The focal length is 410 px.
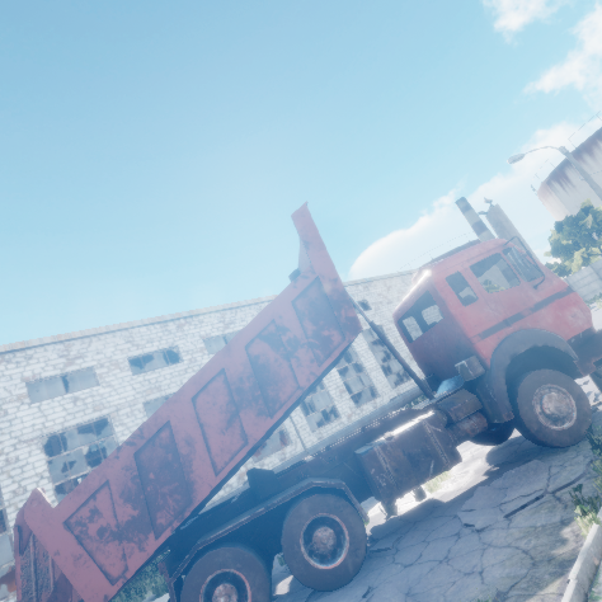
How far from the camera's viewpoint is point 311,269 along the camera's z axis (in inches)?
286

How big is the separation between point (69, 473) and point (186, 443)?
3251 cm

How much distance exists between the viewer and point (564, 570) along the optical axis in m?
3.88

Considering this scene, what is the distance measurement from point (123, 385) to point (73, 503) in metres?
15.7

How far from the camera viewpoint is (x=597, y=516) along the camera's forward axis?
13.7 feet

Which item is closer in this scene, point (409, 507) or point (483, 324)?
point (483, 324)

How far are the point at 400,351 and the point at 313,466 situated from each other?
94.7 ft

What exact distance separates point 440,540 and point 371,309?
2998 cm

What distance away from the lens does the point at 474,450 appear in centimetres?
975

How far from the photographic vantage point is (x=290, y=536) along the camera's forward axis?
6093 millimetres

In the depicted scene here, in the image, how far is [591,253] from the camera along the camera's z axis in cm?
5150

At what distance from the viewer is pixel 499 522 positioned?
550 cm

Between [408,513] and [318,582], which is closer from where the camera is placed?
[318,582]

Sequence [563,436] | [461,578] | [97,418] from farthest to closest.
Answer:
[97,418], [563,436], [461,578]

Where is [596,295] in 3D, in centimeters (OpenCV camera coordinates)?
(3169, -67, 4358)

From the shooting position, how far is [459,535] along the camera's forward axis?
575 cm

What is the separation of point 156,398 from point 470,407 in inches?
698

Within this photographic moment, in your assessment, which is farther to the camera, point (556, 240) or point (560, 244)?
point (556, 240)

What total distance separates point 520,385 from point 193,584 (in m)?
5.94

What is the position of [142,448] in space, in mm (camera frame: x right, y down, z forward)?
(-2404, 2242, 6245)

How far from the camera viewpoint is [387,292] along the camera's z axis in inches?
1499

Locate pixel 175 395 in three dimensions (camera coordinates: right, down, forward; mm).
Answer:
(-1981, 1491, 6483)

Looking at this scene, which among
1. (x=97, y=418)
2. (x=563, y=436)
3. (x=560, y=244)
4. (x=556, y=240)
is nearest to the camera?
(x=563, y=436)
